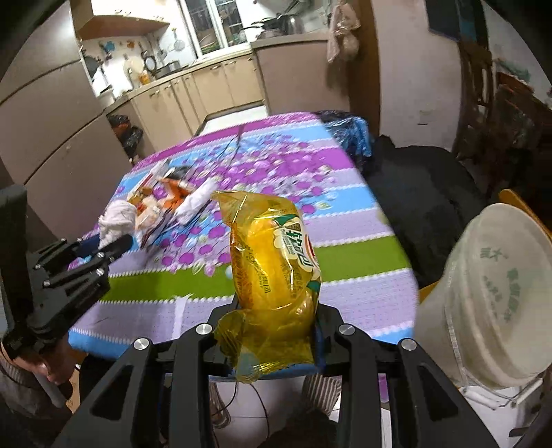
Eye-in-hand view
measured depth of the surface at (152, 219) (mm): 284
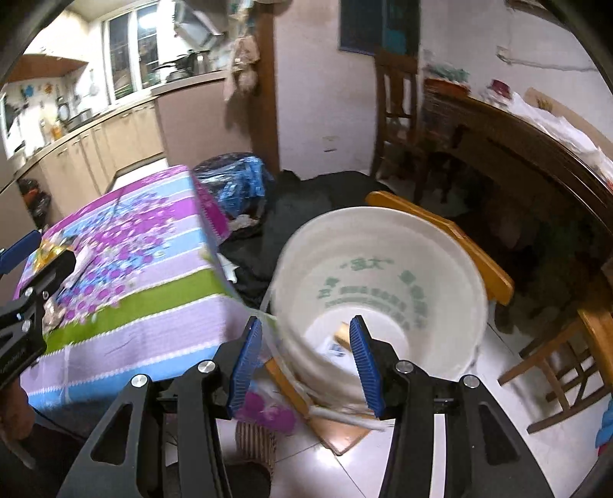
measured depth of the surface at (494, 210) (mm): 797
